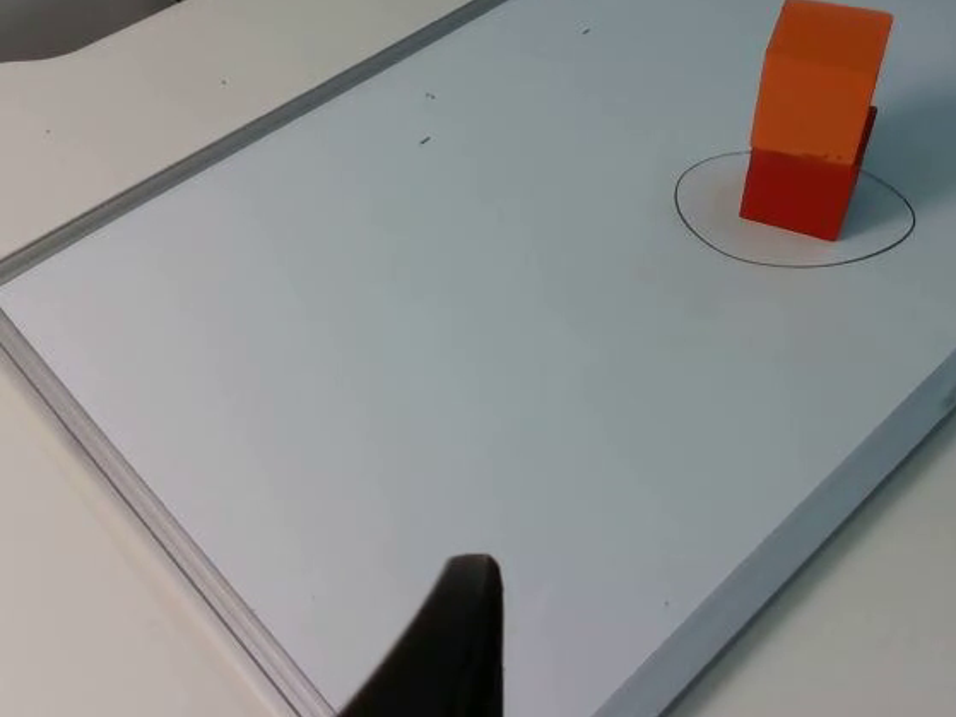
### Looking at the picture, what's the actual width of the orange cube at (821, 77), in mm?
47 mm.

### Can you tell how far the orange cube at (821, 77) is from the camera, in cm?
46.3 cm.

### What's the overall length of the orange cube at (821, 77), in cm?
6.8 cm.

